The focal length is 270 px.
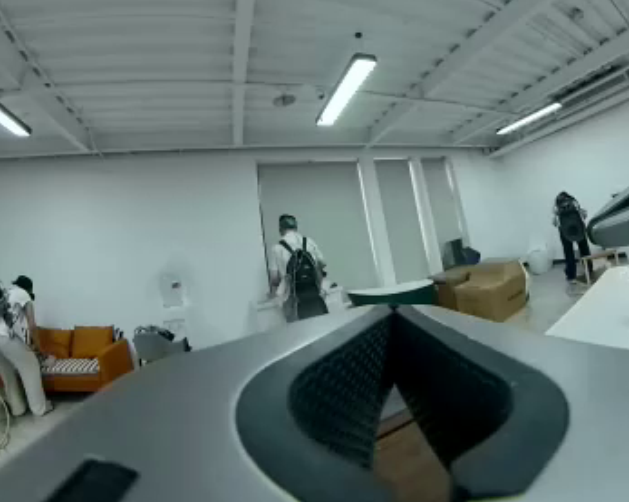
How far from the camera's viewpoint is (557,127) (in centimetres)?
316.7

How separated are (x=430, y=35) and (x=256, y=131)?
8.402 ft

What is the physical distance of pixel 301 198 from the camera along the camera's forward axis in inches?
161.48

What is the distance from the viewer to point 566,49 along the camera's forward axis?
1.64 metres

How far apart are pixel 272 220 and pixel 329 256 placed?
38.25 inches

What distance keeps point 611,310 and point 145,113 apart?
14.671 ft

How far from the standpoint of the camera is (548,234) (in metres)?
4.29

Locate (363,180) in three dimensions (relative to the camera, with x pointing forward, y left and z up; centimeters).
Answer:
(428.2, -76.1, 112.2)

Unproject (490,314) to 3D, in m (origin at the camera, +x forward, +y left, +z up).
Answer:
(2.925, -2.024, -0.882)

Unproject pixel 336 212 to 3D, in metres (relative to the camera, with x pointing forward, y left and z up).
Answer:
(4.249, -0.322, 0.576)

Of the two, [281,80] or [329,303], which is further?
[329,303]

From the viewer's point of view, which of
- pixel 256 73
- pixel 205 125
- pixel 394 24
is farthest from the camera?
pixel 205 125

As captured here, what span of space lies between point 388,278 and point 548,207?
11.778 ft

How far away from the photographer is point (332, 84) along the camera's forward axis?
8.303ft

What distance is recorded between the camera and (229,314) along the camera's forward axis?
12.112 feet

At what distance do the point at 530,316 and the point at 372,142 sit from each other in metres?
3.28

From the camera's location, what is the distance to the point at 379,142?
13.301ft

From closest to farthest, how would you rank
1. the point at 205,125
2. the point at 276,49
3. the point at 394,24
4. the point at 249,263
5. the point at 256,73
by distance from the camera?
1. the point at 394,24
2. the point at 276,49
3. the point at 256,73
4. the point at 205,125
5. the point at 249,263

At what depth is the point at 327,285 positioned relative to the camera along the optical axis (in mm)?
3551

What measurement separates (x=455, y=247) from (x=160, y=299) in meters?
4.73

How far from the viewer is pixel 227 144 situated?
3487 millimetres

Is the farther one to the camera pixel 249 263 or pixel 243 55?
pixel 249 263

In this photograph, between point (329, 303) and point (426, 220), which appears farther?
point (426, 220)
